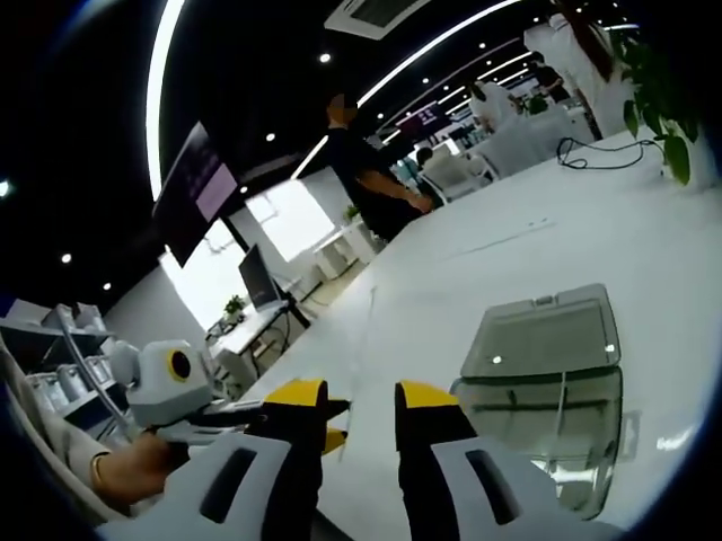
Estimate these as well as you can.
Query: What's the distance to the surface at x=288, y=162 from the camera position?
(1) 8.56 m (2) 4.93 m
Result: 2
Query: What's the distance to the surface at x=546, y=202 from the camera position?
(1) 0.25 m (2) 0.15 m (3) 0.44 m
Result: 3
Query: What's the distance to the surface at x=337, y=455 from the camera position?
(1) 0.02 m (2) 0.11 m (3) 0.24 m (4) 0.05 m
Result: 3
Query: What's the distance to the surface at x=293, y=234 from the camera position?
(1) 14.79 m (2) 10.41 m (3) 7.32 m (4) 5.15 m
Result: 4
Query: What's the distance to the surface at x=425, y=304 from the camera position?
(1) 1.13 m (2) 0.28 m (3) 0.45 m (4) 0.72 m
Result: 3
